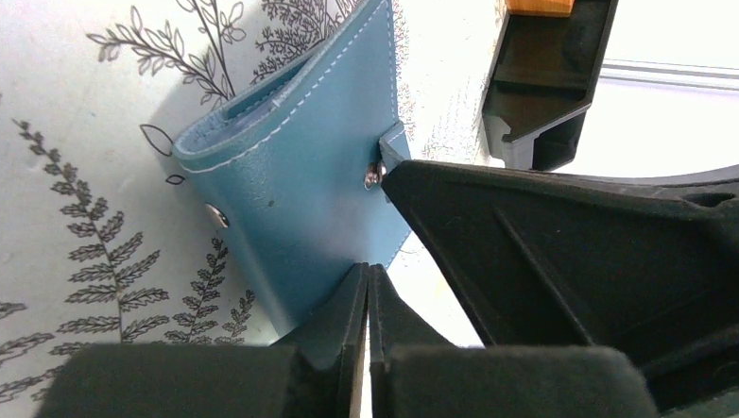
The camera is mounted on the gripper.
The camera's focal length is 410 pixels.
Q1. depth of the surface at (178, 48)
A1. about 0.079 m

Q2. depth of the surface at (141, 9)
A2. about 0.071 m

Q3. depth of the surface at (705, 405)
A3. about 0.077 m

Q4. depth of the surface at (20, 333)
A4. about 0.065 m

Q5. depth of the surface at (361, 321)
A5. about 0.093 m

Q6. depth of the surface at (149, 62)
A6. about 0.074 m

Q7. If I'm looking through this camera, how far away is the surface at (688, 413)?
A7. about 0.078 m

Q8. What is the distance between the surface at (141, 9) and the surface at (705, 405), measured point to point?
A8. about 0.128 m

